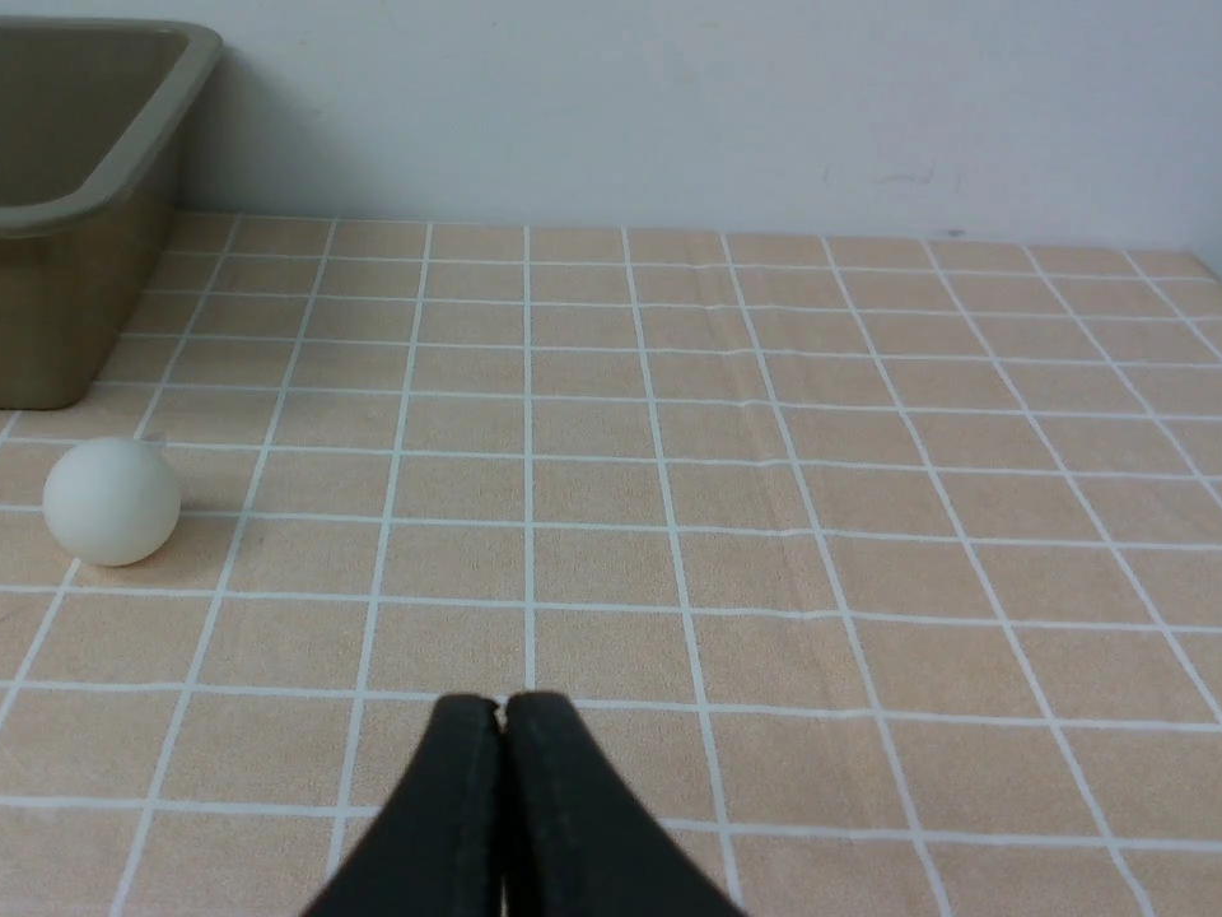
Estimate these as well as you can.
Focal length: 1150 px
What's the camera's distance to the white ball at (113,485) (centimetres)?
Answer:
34 cm
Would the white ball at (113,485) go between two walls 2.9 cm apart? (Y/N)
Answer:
N
